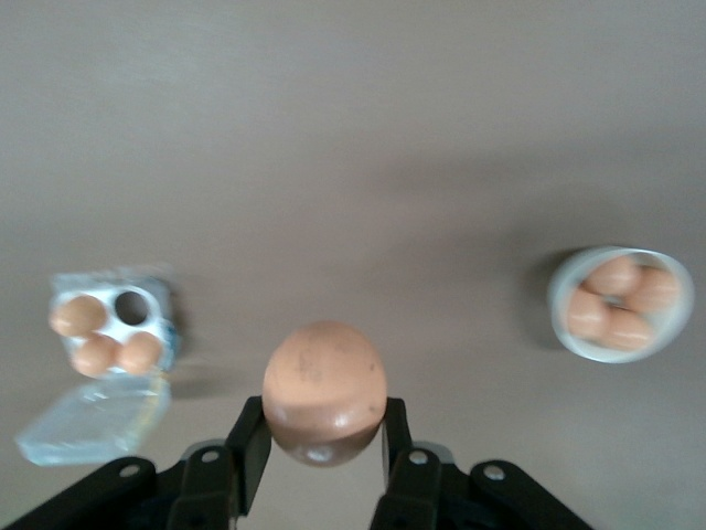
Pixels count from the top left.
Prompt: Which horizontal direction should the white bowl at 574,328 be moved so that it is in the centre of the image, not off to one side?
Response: left

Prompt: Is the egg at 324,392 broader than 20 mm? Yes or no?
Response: yes

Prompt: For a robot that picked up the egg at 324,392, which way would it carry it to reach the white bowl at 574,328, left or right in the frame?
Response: right

